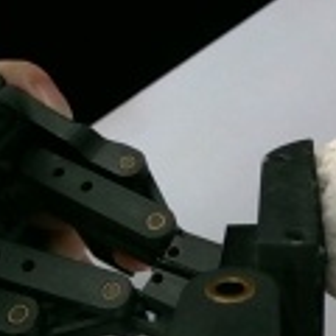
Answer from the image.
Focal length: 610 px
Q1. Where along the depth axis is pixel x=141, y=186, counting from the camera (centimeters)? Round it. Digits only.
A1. 18

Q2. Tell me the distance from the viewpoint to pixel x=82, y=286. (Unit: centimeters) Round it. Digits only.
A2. 16

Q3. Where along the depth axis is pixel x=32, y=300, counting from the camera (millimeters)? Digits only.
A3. 160

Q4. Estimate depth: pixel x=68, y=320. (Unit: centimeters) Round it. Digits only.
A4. 16

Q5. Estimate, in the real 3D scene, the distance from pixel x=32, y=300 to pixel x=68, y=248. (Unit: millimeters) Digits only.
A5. 38

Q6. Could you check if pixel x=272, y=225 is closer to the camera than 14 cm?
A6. Yes.

